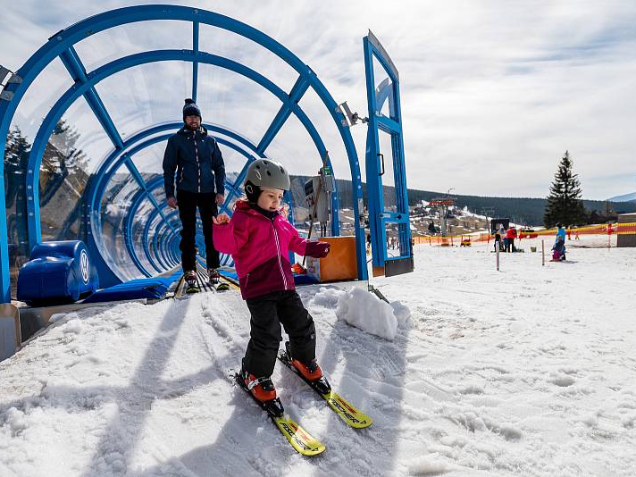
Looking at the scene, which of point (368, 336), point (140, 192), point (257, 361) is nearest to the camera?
point (257, 361)

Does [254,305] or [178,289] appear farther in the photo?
[178,289]

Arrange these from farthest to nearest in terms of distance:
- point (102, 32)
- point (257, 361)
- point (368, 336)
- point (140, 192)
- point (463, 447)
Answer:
point (140, 192) → point (102, 32) → point (368, 336) → point (257, 361) → point (463, 447)

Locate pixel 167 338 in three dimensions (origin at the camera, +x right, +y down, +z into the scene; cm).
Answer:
(-139, 93, 327)

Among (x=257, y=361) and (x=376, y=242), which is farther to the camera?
(x=376, y=242)

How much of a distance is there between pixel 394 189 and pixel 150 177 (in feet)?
23.7

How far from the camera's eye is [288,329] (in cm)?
272

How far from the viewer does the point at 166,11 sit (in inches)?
169

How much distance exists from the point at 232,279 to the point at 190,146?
2.48 meters

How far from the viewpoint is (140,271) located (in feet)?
34.1

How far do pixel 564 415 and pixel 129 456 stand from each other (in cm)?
273

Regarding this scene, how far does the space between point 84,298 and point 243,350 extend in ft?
8.16

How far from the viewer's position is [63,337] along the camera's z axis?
3.18 m

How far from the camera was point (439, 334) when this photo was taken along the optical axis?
4.08 metres

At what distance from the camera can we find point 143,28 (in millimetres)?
4705

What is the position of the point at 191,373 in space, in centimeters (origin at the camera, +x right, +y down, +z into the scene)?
(-101, 108, 281)

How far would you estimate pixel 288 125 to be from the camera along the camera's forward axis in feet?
21.8

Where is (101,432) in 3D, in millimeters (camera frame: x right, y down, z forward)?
(-1261, 1132, 2057)

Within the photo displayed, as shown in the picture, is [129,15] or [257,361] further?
[129,15]

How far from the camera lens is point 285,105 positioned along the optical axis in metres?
5.96

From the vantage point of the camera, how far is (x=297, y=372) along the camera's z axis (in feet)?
9.46

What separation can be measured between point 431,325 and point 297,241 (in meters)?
2.48

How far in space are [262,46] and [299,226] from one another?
3837mm
